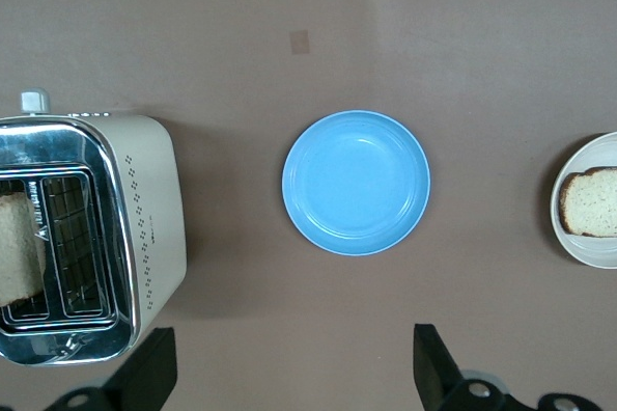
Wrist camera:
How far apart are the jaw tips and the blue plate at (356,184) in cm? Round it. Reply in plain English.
I estimate 40 cm.
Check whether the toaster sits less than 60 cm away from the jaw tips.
Yep
